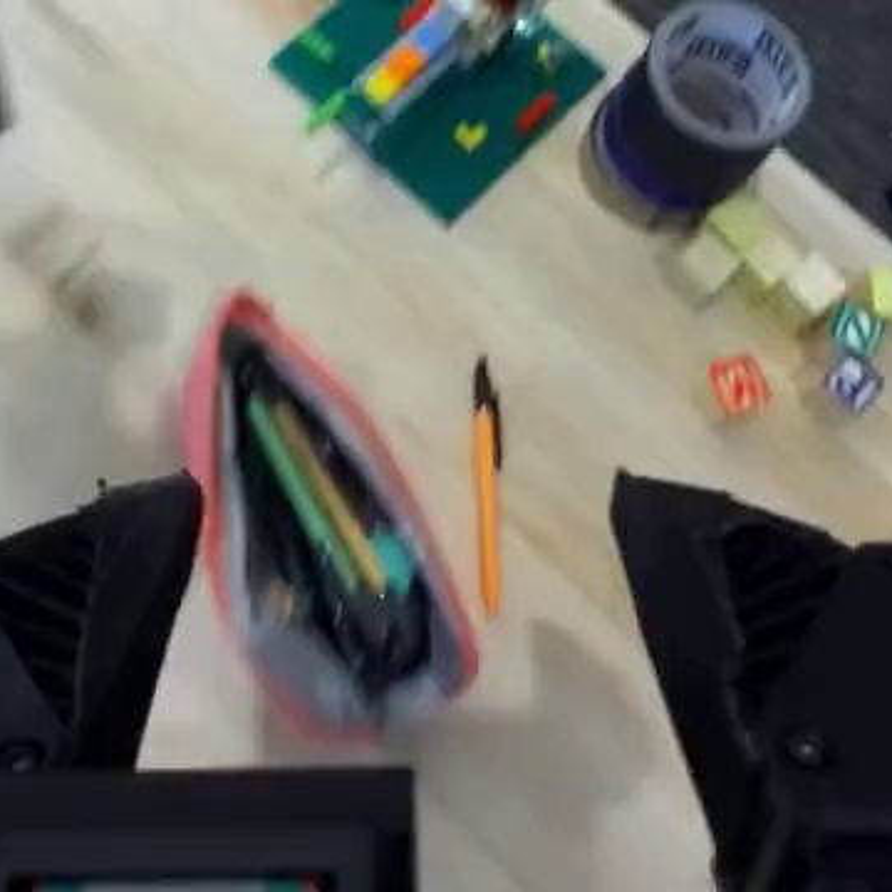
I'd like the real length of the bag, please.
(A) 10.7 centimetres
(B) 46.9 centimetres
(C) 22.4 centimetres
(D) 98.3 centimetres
(C)
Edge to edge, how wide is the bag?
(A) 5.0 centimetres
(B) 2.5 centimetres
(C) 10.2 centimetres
(C)
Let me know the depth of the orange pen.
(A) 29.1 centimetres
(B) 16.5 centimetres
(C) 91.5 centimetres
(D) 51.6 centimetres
(D)
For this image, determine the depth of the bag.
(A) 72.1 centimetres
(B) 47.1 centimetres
(B)
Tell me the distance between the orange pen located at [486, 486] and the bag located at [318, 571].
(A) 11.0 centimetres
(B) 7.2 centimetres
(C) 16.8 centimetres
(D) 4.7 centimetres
(A)
